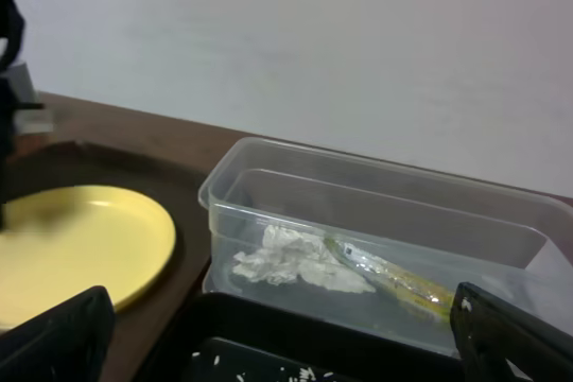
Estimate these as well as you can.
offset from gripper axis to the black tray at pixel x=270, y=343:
0.004m to the left, then 0.140m down
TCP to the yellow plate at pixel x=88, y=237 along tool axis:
0.216m
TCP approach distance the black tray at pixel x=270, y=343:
0.114m
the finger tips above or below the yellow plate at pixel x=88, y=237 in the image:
below
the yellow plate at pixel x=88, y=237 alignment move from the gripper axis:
0.186m to the left, then 0.113m down
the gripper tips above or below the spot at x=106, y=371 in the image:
above
